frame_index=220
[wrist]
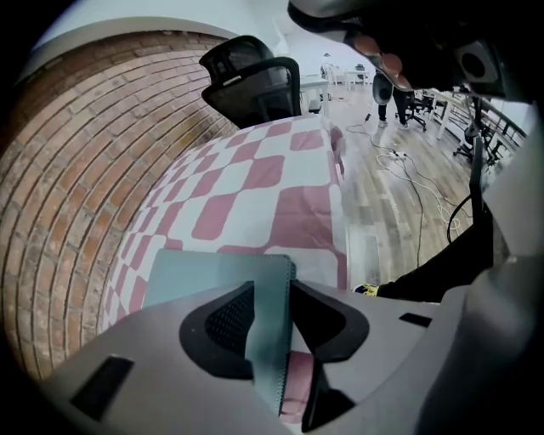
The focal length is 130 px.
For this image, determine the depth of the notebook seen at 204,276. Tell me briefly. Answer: 12.7 cm or so.
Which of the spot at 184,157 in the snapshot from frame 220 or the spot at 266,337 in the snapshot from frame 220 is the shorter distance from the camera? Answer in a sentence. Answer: I'd say the spot at 266,337 in the snapshot from frame 220.
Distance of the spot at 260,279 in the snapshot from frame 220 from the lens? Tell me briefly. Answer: 10.9 cm, roughly.
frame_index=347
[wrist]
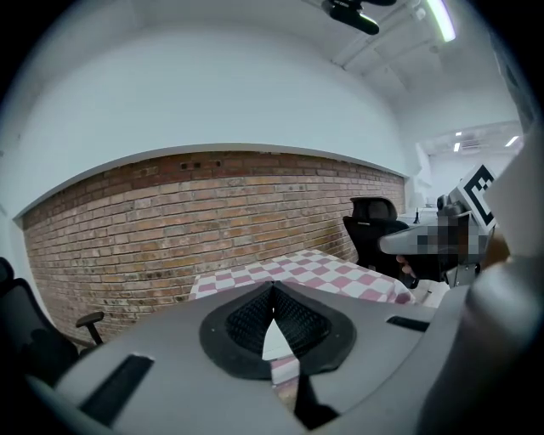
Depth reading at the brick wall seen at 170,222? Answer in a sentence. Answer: The depth is 59.4 cm.
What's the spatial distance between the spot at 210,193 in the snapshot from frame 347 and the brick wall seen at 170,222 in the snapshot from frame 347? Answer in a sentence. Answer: My estimate is 26.9 cm.
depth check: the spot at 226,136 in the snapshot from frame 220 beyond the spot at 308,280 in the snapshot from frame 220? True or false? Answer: True.
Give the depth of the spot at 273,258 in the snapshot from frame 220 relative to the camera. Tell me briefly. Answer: Around 11.5 cm.
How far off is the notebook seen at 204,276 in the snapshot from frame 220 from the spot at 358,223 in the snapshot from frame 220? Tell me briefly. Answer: Straight line: 105.9 cm.
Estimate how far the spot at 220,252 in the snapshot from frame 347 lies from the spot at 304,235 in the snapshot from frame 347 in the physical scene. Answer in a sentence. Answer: My estimate is 56.5 cm.
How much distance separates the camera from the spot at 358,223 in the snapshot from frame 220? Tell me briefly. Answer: 87.9 cm, roughly.
